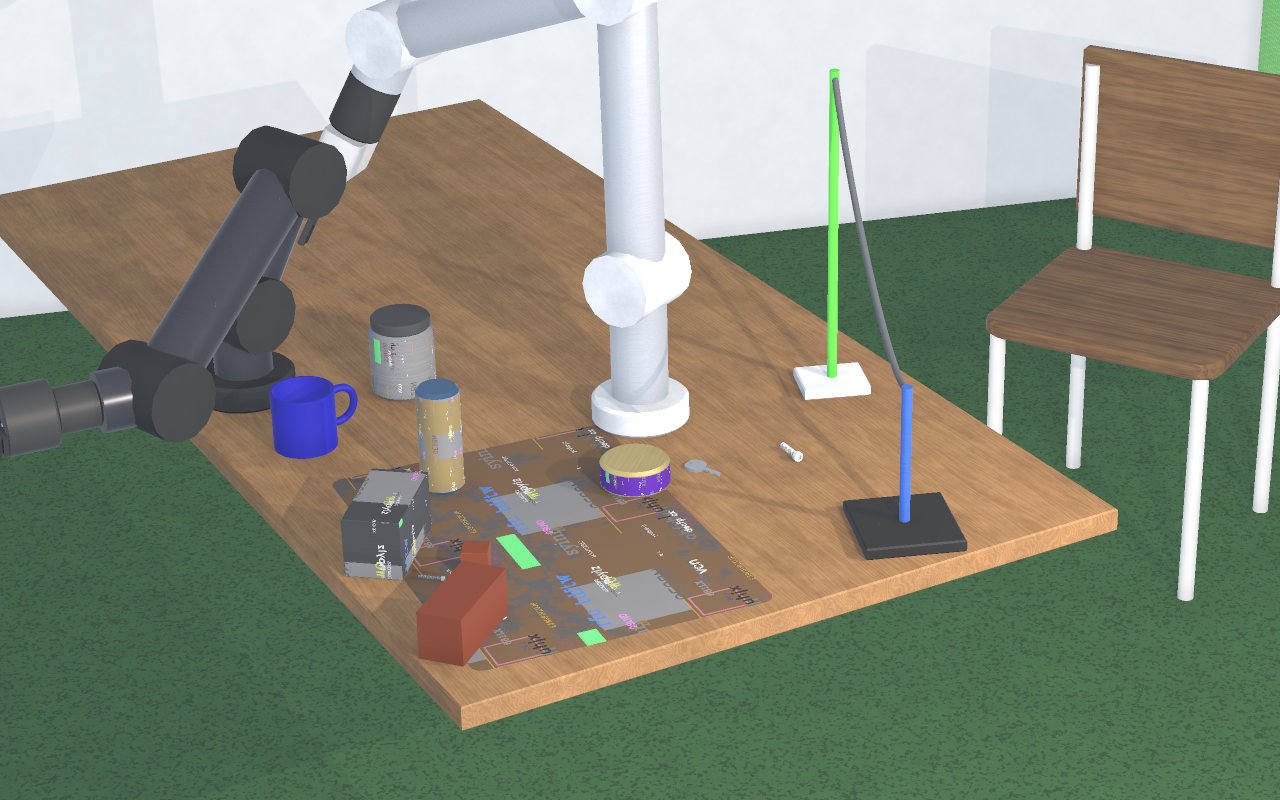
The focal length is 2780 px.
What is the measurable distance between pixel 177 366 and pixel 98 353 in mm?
2768

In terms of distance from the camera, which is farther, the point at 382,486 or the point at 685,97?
the point at 685,97

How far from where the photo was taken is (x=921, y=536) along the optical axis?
3.192 m

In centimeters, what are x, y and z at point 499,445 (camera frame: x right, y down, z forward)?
(-17.5, 5.7, 346.1)

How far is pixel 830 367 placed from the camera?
357.8cm

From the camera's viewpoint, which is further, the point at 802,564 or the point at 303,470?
the point at 303,470

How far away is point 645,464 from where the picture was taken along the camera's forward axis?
3.327 m

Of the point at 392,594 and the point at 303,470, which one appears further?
the point at 303,470

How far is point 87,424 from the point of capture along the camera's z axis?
3.305 meters

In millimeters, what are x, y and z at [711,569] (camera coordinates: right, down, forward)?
(81, 193, 3163)

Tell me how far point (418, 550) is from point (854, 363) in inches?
27.89

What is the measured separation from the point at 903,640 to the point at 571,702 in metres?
0.602

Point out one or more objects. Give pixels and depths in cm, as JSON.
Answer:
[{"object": "jar", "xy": [400, 350], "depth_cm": 354.5}, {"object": "box", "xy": [386, 524], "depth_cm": 312.7}]

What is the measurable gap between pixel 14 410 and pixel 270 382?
1.326 feet

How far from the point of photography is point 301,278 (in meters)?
3.959

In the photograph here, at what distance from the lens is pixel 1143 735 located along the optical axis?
4.536 metres

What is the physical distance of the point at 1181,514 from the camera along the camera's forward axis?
5.222 meters

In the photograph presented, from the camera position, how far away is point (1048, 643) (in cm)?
480.6
